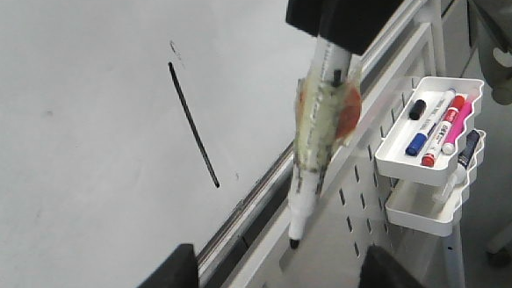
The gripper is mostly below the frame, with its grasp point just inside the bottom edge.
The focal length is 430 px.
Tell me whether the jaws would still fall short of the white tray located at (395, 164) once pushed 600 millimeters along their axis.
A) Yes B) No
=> B) No
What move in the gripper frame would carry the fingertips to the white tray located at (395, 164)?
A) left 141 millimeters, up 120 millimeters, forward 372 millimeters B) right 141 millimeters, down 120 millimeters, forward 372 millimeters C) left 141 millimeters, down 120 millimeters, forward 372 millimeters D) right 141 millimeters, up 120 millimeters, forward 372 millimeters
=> B) right 141 millimeters, down 120 millimeters, forward 372 millimeters
